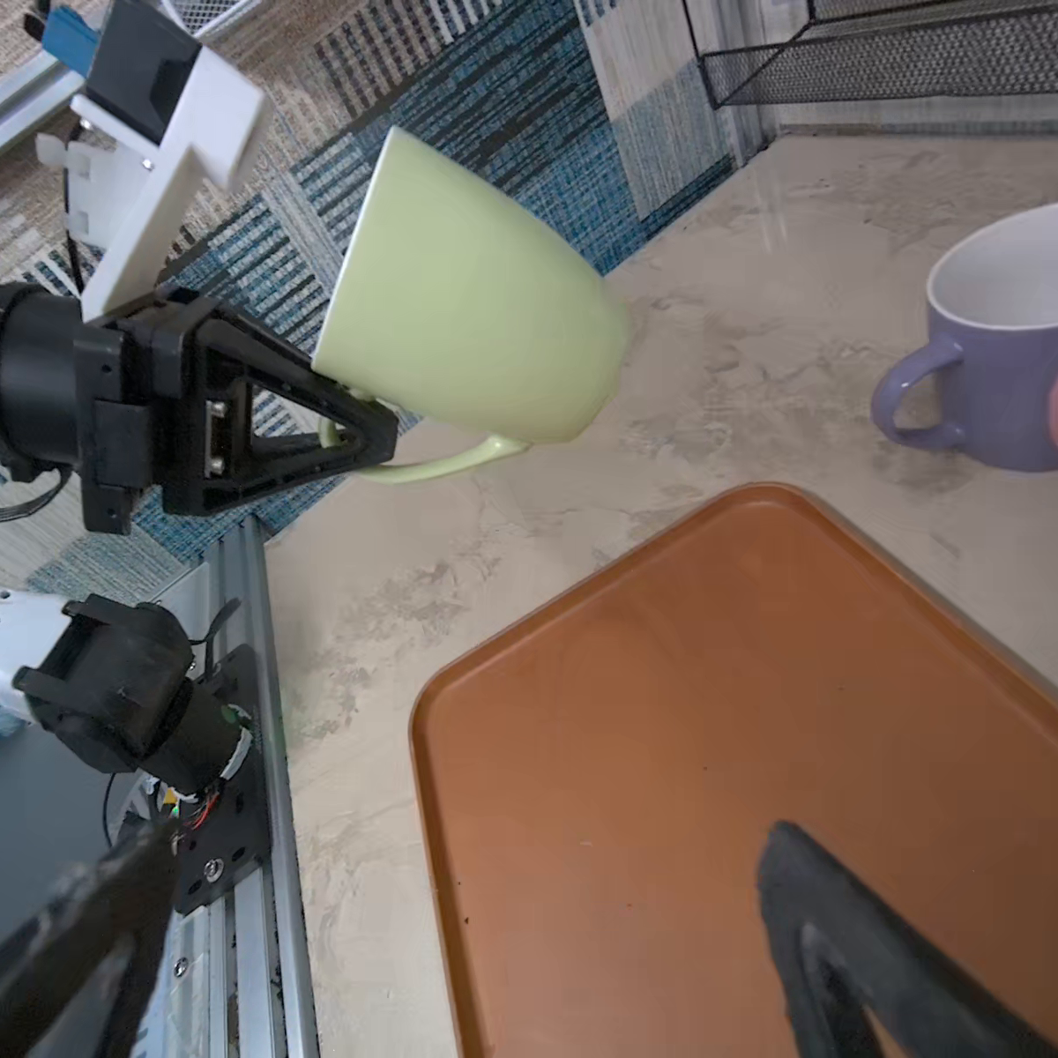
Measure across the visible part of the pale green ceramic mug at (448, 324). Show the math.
Physical span ≈ 10.5 cm
Edge pixels: (336, 287), (616, 381)
Apparent span = √((616 − 336)² + (381 − 287)²) = 295 px
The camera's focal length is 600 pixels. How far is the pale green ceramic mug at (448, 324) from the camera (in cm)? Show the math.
Distance = focal length × physical span ÷ apparent span = 600 × 10.5 ÷ 295 = 21.4 cm
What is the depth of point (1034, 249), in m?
0.290
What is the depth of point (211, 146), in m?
0.183
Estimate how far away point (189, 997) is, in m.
0.343
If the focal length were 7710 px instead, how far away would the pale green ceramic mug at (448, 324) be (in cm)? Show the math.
Distance = focal length × physical span ÷ apparent span = 7710 × 10.5 ÷ 295 = 274.4 cm
